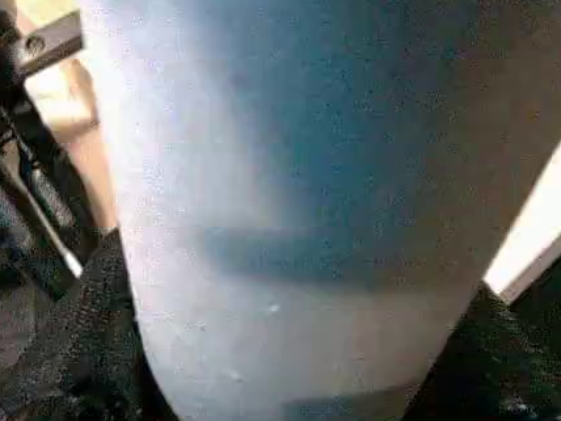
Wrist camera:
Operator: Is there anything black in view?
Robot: Yes, along the edges
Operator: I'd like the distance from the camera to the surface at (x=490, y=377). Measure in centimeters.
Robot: Approximately 7.5 centimetres
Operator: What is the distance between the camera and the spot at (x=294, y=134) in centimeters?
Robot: Approximately 4.4 centimetres
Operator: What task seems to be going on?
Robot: Unclear from this close-up
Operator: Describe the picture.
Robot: A blurry close-up shows a large, smooth, pale and blue-shaded surface with rounded lower edges, with dark textured material on both sides and a bright area at the right.
